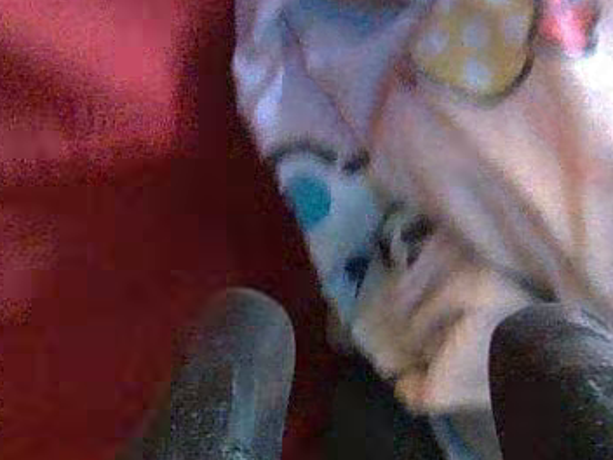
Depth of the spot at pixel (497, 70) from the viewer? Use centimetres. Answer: Roughly 29.1cm from the viewpoint.
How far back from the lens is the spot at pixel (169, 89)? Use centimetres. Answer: Depth: 34.8cm.
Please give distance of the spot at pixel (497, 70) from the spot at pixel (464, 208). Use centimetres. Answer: That's roughly 5.7cm.
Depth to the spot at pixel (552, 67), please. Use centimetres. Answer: Roughly 27.8cm.
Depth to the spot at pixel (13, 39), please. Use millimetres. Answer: Maybe 267mm.
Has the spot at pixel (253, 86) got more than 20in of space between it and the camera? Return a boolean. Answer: False
